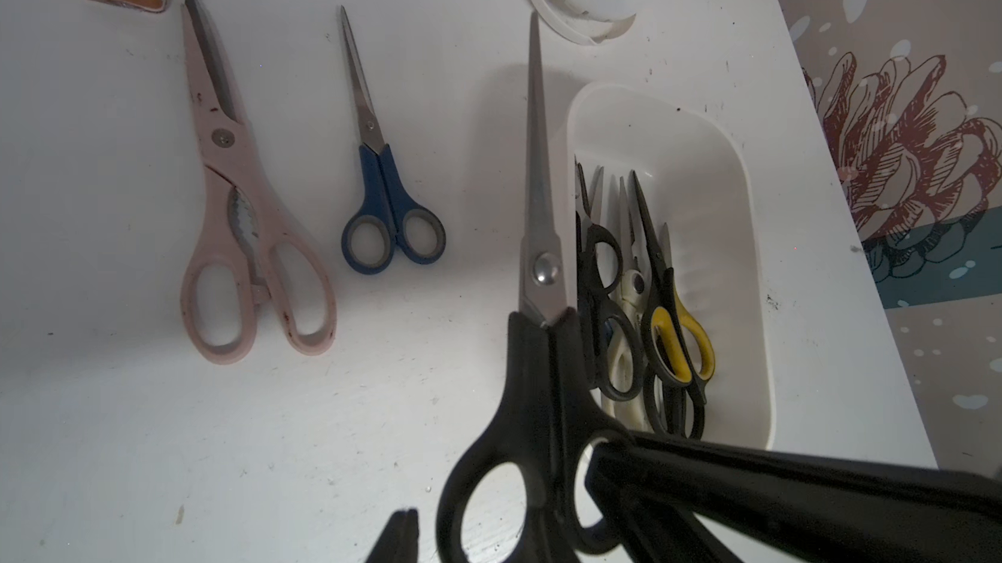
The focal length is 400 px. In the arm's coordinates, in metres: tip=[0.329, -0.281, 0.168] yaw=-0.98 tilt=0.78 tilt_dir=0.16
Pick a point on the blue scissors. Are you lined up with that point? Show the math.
Blue scissors: at (386, 210)
Where the gripper would land if it went straight down: (463, 515)
Gap right in the image ≈ 0.000 m
Gap up in the image ≈ 0.134 m
Image right, in the arm's axes = (cos(yaw), sin(yaw)) = (cos(-0.98), sin(-0.98)) = (0.557, -0.830)
Image up, in the arm's axes = (-sin(yaw), cos(yaw)) = (0.830, 0.557)
Move = gap right × image right + gap up × image up = 0.000 × (0.557, -0.830) + 0.134 × (0.830, 0.557) = (0.111, 0.075) m
Goal = tip + move = (0.329, -0.281) + (0.111, 0.075) = (0.440, -0.206) m
Length of the move = √(0.111² + 0.075²) = 0.134 m
Lined up (within 0.02 m)? 0.134 ≥ 0.02, so no
